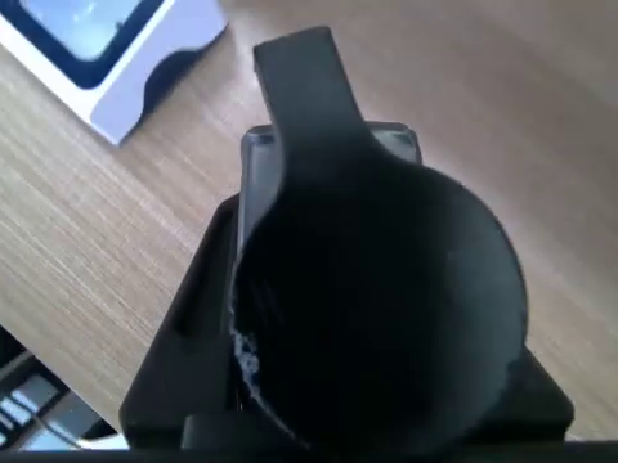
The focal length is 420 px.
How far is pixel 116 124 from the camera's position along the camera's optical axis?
0.235 metres

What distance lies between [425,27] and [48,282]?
0.279 meters

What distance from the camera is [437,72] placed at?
258mm

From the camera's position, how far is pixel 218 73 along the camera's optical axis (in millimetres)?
253

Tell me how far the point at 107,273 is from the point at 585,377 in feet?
0.945

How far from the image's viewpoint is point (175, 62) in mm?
237

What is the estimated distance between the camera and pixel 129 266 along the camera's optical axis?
24.9cm

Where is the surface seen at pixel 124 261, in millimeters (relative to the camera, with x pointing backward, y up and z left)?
(-249, -18, 113)

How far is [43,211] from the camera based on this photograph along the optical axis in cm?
24.8

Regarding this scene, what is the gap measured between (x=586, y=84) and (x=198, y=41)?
0.230 metres

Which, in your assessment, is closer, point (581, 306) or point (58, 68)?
point (58, 68)

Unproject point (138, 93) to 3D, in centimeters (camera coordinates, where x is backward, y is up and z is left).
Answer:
(-23.0, 7.8, 9.6)

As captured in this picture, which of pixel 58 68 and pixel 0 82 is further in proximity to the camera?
pixel 0 82

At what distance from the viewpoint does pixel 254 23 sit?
25.5 centimetres

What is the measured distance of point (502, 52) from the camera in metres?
0.259

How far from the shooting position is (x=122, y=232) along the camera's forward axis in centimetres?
25.0

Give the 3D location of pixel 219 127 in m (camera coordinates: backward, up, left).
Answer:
(-0.253, 0.063, 0.055)

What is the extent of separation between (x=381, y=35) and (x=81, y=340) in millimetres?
261

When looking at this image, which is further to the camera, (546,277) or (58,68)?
(546,277)

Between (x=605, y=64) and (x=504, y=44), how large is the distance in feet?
0.197

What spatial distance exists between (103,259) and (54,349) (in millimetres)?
64
